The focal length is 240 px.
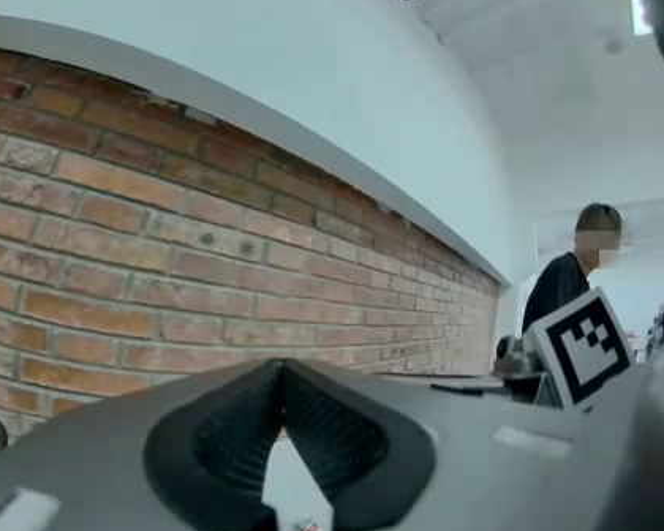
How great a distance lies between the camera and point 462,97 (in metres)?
1.306

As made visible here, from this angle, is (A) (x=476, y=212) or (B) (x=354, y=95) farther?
(A) (x=476, y=212)

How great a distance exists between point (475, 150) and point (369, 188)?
1113 millimetres

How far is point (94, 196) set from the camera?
0.848 ft

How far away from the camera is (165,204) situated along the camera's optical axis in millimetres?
345

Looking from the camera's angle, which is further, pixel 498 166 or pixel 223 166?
pixel 498 166

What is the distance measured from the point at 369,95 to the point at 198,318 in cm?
65.5

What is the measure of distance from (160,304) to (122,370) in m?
0.135

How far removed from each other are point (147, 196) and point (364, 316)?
634mm

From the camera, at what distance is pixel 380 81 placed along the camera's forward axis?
584 mm

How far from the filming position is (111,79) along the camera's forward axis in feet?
0.806

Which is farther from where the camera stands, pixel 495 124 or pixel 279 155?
pixel 495 124

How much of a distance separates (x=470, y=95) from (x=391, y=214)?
5.181 ft

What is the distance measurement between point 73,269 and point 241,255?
0.302 m

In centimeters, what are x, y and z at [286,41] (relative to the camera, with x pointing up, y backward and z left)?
(45.0, -36.0, 7.1)

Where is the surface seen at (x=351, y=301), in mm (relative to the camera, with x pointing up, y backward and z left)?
(-100, -681, -56)

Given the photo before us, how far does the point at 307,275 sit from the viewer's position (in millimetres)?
570

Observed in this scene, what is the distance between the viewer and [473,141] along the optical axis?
1.297 metres

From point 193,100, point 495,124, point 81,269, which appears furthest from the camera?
point 495,124

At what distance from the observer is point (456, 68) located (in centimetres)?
137.7

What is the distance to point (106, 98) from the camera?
0.814 feet

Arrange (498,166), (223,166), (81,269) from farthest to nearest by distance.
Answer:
(498,166), (223,166), (81,269)

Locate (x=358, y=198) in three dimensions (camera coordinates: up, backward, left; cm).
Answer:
(20.0, -70.8, -8.1)
